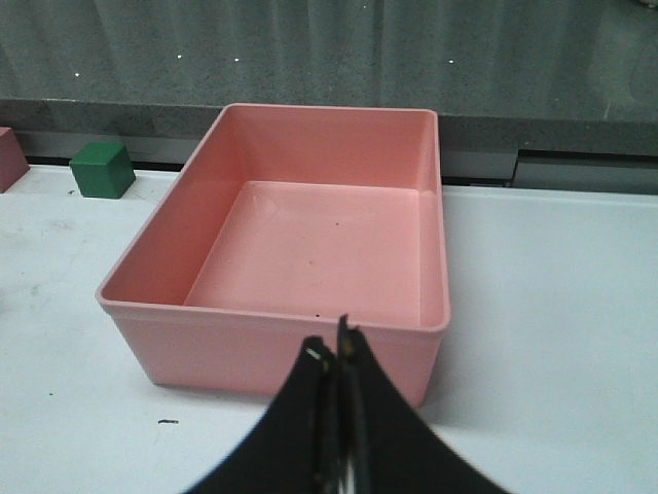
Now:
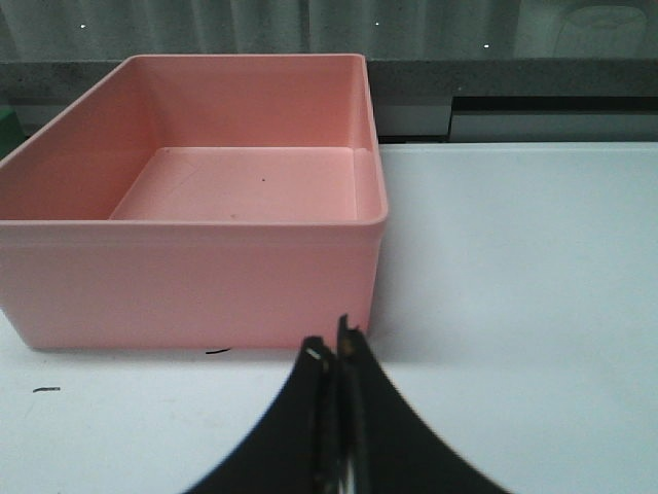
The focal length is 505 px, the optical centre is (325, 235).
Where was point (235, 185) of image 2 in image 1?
[312, 228]
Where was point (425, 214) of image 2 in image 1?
[483, 271]
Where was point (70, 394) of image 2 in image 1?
[186, 428]
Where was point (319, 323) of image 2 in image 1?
hidden
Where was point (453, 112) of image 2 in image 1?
[519, 160]
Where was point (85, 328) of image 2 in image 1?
[198, 375]
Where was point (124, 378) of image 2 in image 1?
[227, 417]
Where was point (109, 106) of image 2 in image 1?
[210, 159]
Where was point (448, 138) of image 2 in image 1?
[512, 182]
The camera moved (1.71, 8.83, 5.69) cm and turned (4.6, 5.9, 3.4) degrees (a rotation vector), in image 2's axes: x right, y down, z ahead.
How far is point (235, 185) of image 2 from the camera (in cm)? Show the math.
Same point in image 1: (312, 228)
Lens distortion: small
Corrected for the turn = (312, 228) rotated by (-4.6, -5.9, -3.4) degrees = (260, 271)
Shift in y = 271 - 185 = 86 px
Pixels from centre = 271 - 235 = 36 px
Depth = (focal length * move down - pixels from centre * move ahead) / shift = (505 * 8.83 - 36 * 5.69) / 86 = (4459.15 - 204.84) / 86 = 4254.31 / 86 = 49.5 cm
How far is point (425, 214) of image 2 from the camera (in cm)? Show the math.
Same point in image 1: (483, 271)
Lens distortion: small
Corrected for the turn = (483, 271) rotated by (-4.6, -5.9, -3.4) degrees = (432, 303)
Shift in y = 303 - 214 = 89 px
Pixels from centre = 303 - 235 = 68 px
Depth = (focal length * move down - pixels from centre * move ahead) / shift = (505 * 8.83 - 68 * 5.69) / 89 = (4459.15 - 386.92) / 89 = 4072.23 / 89 = 45.8 cm
